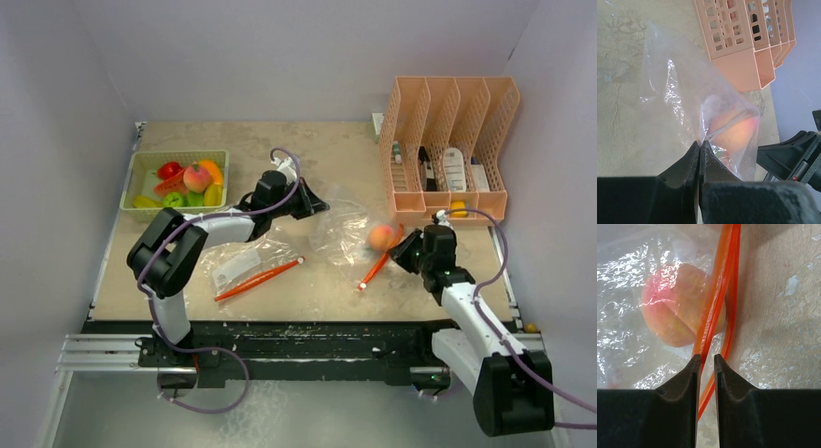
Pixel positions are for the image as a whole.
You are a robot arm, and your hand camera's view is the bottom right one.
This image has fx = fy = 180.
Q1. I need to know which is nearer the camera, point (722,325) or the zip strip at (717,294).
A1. the zip strip at (717,294)

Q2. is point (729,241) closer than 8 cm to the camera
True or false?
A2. false

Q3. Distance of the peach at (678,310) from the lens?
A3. about 16.2 cm

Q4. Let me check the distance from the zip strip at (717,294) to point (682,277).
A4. about 4.1 cm

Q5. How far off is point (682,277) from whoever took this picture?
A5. about 16.2 cm

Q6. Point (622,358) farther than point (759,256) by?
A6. about 12.8 cm

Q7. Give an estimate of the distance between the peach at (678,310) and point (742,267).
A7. about 6.9 cm

